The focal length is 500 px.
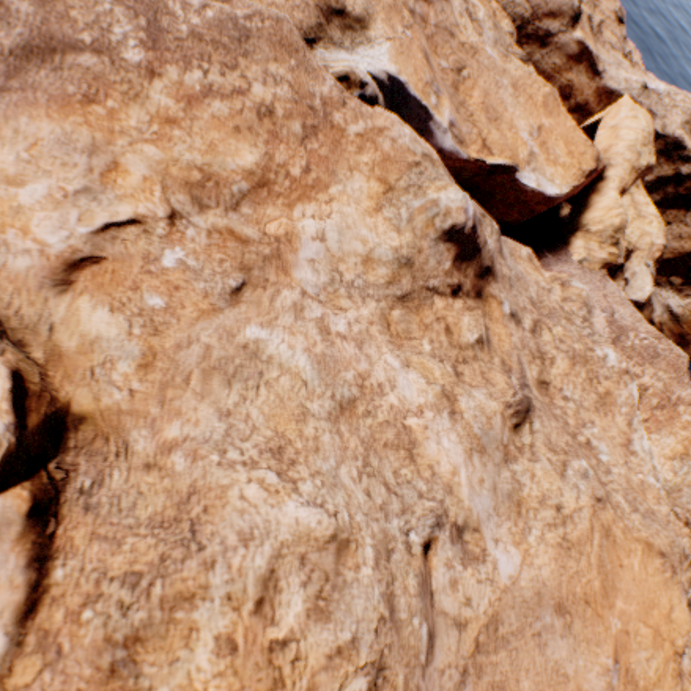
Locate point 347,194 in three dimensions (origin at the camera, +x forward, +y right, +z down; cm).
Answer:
(2191, 5, -644)

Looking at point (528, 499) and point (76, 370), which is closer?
point (76, 370)

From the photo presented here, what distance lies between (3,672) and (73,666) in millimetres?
1270

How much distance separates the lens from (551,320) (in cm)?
2934

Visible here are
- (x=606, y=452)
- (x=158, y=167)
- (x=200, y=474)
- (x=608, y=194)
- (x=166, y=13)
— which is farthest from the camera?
(x=608, y=194)

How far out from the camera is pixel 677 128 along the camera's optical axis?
169 feet

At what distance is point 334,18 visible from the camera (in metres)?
25.1

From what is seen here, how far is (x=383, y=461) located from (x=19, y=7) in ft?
59.7

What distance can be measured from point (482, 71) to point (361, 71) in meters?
18.2

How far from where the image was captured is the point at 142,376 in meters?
14.4

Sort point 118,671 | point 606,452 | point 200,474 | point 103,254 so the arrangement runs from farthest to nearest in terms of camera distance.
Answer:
point 606,452
point 103,254
point 200,474
point 118,671

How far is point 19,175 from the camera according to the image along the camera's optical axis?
14.8 meters

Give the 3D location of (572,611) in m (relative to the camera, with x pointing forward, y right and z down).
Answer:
(18.45, 8.43, 9.94)

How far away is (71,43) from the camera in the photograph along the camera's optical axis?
1635 cm

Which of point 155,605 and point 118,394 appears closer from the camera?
point 155,605

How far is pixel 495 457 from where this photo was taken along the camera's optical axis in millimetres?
19962

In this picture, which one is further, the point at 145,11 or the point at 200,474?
the point at 145,11

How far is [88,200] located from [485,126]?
26251 mm

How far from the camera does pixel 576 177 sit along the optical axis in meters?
38.4

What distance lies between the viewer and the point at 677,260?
2185 inches

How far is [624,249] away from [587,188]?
6293mm

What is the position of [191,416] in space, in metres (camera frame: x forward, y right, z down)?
(14.37, -4.45, 2.06)

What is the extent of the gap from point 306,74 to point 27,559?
2035 cm
